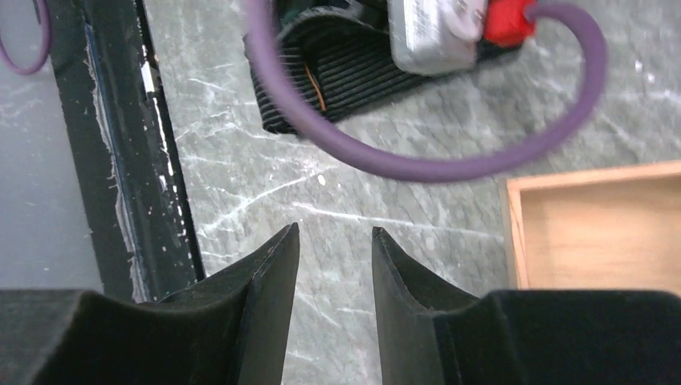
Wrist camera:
how far in front of the tool tip is the underwear located at column 353, row 72, along the approach
In cm, please. Reply in plain English. That'd be 15.3 cm.
Please report the left/right offset of the underwear located at column 353, row 72 from the gripper. In cm, please. Reply in plain English. Roughly 1.0 cm to the right for the underwear located at column 353, row 72.
